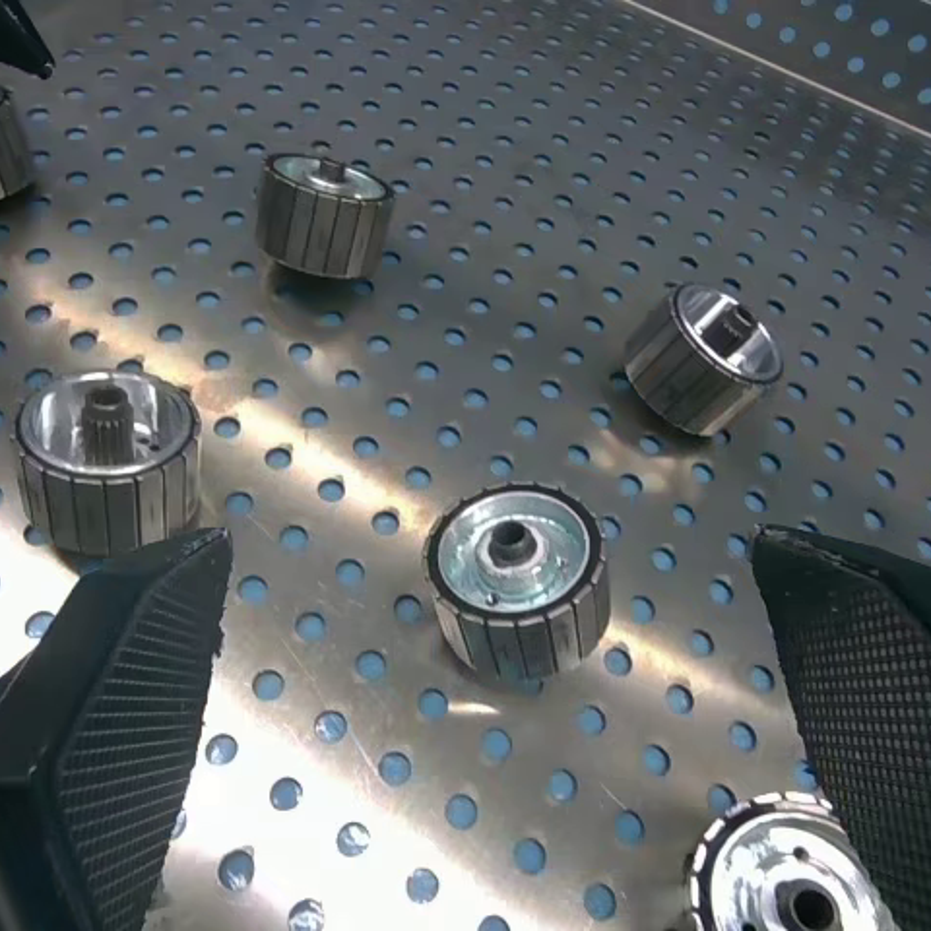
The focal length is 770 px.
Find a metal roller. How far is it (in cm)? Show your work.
Pixel: (105, 441)
Edge pixels: (18, 464), (198, 464)
Size in the image = 198 - 18 = 180 px
Real size: about 3.5 cm
Distance from the camera = focal length * real size / size in the image = 770 * 3.5 / 180 = 15.0 cm
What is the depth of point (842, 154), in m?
0.327
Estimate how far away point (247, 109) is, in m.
0.277
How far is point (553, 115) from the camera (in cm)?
30.6
